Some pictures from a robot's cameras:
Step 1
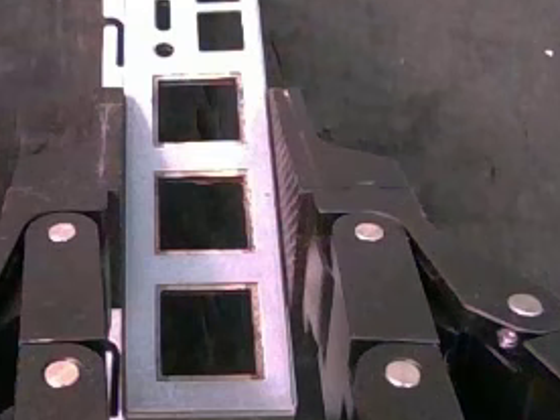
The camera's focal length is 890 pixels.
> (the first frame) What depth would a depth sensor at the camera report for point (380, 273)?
roughly 114 millimetres
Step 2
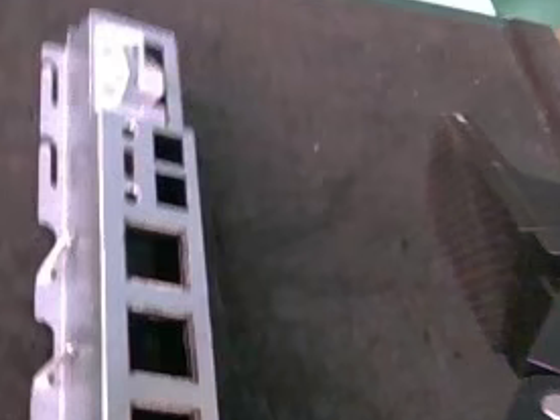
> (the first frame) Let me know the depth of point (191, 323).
roughly 150 millimetres
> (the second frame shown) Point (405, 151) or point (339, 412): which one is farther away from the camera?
point (405, 151)
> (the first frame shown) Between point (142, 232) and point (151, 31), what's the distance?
roughly 43 millimetres
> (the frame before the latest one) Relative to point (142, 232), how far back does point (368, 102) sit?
roughly 117 millimetres
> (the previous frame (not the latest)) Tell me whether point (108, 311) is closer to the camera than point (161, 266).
yes
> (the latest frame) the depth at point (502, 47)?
roughly 400 millimetres
